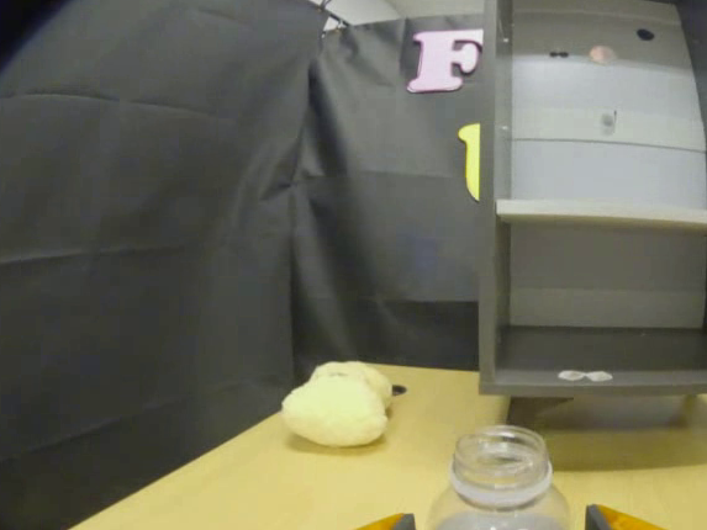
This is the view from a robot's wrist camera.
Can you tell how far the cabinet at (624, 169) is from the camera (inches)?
Close to 21.9 inches.
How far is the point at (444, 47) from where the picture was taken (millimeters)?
1240 millimeters, roughly.
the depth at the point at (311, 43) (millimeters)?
1334 millimeters, roughly.
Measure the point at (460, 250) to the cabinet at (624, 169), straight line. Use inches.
Around 20.3 inches.
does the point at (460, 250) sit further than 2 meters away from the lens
No.
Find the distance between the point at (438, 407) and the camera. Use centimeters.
Approximately 60.5 centimeters.
